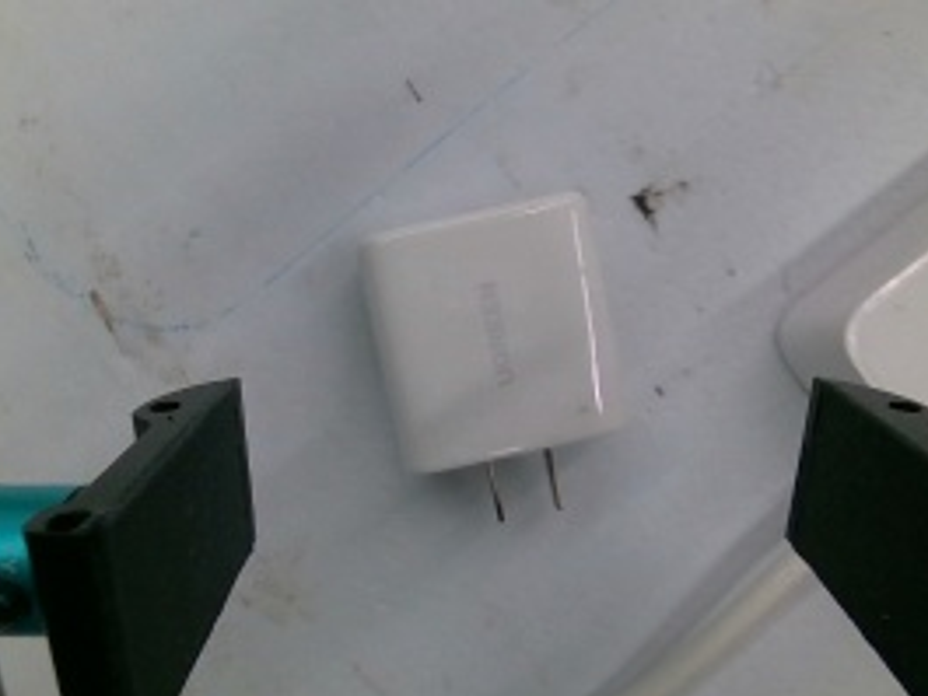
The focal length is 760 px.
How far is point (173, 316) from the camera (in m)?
0.174
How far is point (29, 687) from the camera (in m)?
0.181
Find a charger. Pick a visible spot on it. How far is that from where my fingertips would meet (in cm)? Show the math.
Where the fingertips would meet: pixel (520, 470), depth ≈ 11.4 cm
Charger: pixel (485, 288), depth ≈ 14.8 cm
Forward = object depth - fingertip depth = 14.8 - 11.4 = 3.4 cm
Right of the fingertips ≈ -0.4 cm
Down from the fingertips ≈ -3.3 cm
Distance = √(forward² + right² + down²) = √(3.4² + (-0.4)² + (-3.3)²) = 4.8 cm
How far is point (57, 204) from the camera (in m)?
0.171
